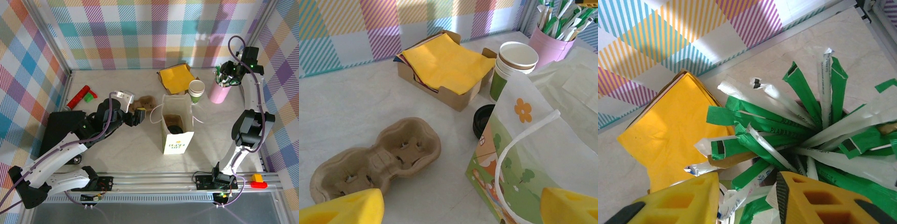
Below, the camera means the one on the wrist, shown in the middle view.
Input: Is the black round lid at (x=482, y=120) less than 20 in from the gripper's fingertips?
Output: yes
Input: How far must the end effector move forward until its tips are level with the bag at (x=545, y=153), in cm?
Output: 8.5
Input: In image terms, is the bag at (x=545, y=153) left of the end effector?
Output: no
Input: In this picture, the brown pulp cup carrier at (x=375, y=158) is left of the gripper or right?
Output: left
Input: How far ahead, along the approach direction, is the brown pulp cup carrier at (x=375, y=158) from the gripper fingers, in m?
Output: 0.211
